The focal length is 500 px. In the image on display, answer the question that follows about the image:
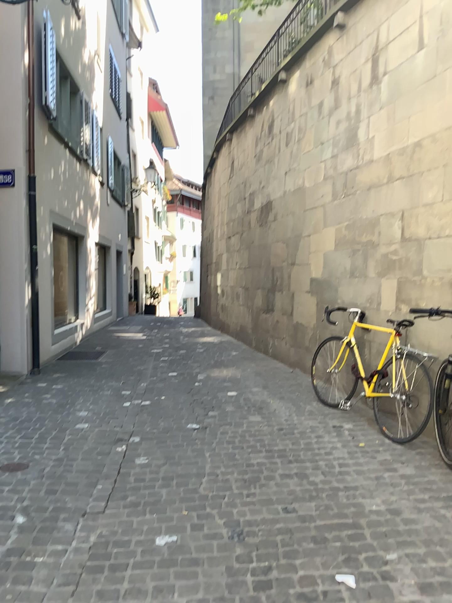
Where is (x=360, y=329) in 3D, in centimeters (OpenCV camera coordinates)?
(124, 28, 468)

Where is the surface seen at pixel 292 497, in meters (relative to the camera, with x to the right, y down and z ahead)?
(0.38, 1.14, 2.91)

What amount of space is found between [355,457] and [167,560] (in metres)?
1.67

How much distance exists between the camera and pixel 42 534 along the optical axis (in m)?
2.53

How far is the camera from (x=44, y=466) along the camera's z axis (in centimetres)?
338

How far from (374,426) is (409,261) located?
1.38 metres

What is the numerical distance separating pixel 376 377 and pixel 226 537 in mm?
2208

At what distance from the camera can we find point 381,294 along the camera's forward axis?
4.53 m

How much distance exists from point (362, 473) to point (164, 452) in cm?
141

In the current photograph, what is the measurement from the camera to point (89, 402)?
16.3 ft

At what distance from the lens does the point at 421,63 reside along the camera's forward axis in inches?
162

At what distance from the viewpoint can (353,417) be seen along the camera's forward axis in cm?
438

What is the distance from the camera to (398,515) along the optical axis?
268 centimetres

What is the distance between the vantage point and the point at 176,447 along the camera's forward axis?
3791mm

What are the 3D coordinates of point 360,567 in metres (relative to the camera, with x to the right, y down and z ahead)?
(0.59, 1.19, 2.22)

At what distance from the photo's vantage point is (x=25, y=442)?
12.5 feet

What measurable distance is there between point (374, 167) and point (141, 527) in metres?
3.74

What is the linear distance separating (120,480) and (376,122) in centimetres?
386
